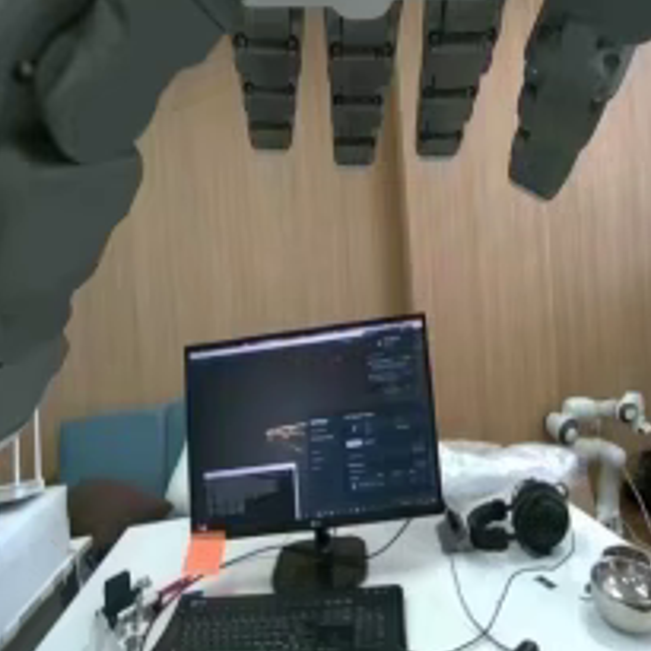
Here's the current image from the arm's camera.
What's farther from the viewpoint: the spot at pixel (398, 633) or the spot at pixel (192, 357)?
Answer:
spot at pixel (192, 357)
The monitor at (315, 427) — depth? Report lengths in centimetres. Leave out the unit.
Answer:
95.3
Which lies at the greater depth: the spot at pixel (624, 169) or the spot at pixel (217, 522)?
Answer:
spot at pixel (624, 169)
